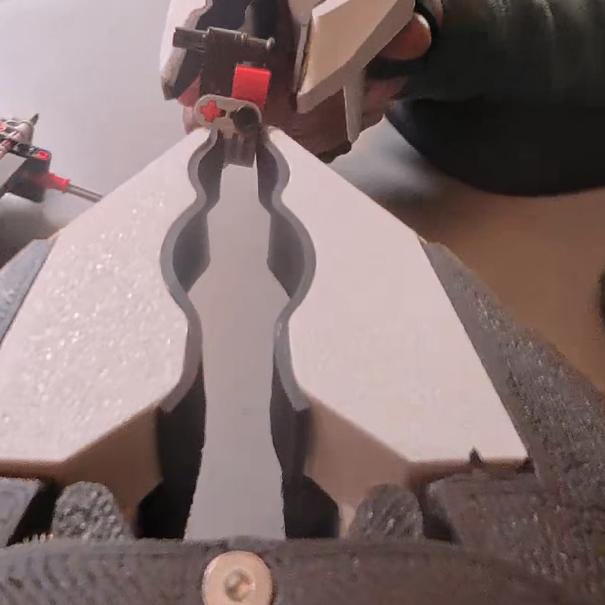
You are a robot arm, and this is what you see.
The grey table @ (27, 41) has a depth from the camera of 0.355 meters.
From the look of it, the surface at (197, 227) is 0.103 meters from the camera.
Along the camera's viewing axis, the surface at (382, 16) is 0.156 meters out.
Ranking the surface at (160, 178) and the surface at (69, 292) by depth, the farther comes out as the surface at (160, 178).
Between the surface at (401, 9) and the surface at (398, 302), the one more in the foreground is the surface at (398, 302).
The distance from the camera to the surface at (286, 331) is 0.083 meters.
The estimated distance from the surface at (286, 331) to the grey table @ (27, 41) is 0.376 meters.
